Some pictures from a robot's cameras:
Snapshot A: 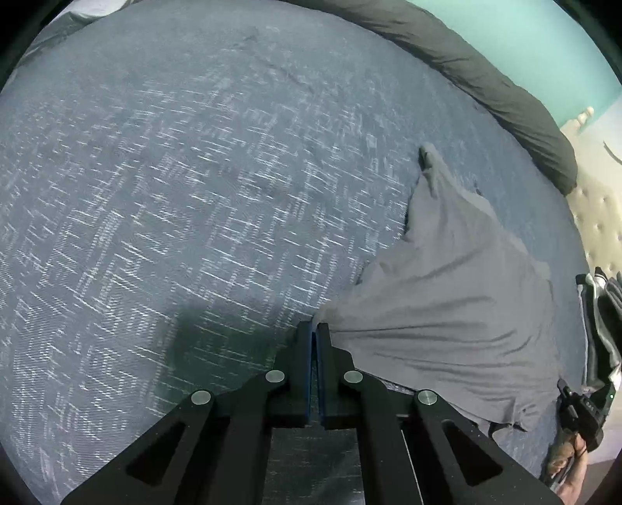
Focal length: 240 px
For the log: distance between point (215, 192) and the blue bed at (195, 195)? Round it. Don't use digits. one centimetre
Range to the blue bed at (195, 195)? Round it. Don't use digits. eleven centimetres
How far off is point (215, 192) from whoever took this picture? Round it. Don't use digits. eleven centimetres
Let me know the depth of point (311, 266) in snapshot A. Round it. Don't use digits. twelve centimetres
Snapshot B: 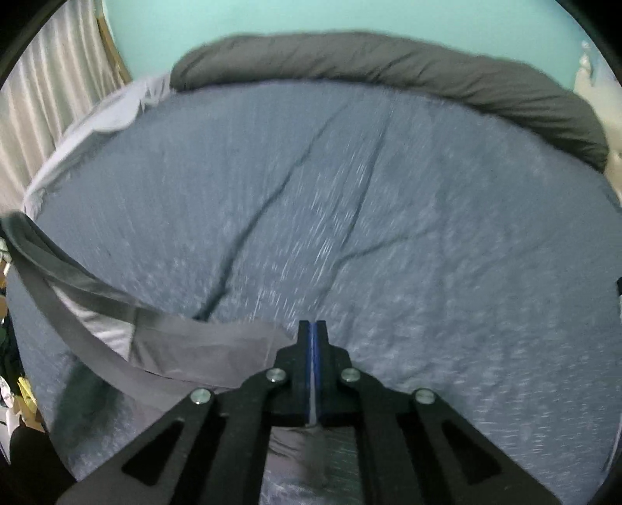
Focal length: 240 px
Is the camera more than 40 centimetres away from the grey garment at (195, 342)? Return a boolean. false
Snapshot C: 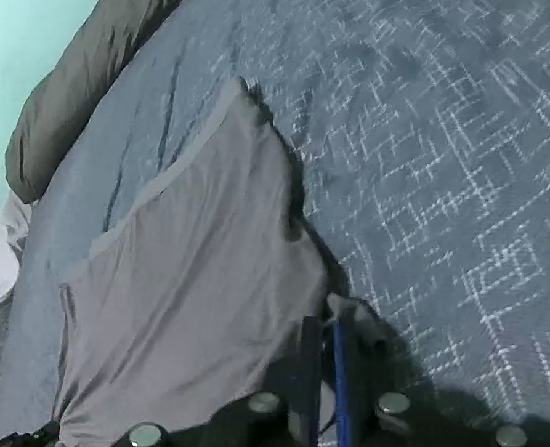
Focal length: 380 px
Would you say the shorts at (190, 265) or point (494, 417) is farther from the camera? the shorts at (190, 265)
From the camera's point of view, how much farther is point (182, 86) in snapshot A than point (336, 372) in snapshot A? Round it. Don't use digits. five centimetres
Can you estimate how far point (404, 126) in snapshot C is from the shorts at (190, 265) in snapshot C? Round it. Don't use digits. fourteen centimetres
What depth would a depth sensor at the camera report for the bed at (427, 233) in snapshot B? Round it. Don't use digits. twenty-five centimetres
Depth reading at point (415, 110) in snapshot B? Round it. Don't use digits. forty-four centimetres
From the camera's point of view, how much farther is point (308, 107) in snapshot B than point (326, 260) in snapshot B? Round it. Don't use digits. twenty-two centimetres
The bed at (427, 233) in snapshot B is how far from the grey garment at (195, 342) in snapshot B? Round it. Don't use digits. twenty-seven centimetres
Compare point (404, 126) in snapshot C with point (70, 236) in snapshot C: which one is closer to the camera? point (404, 126) in snapshot C
